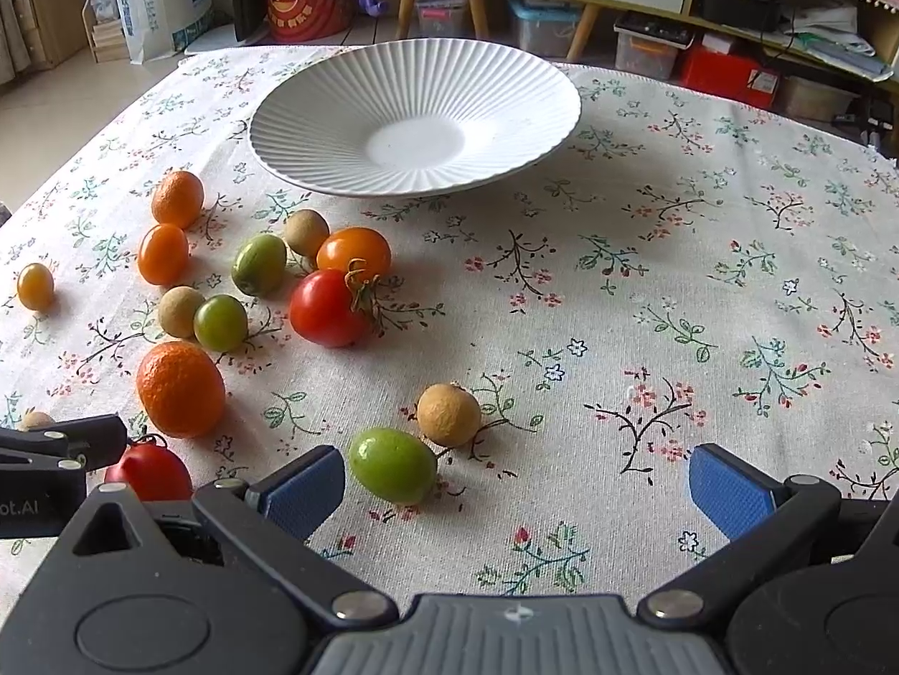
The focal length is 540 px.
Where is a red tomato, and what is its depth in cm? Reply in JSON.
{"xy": [323, 314], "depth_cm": 21.7}
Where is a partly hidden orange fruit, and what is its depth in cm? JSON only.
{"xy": [180, 386], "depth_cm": 18.0}
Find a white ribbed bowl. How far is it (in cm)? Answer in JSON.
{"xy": [415, 117], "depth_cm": 35.4}
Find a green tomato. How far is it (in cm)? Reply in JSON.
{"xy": [391, 464], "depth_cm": 18.4}
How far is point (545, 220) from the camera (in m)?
0.301
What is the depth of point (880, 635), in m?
0.042
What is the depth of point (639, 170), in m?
0.350
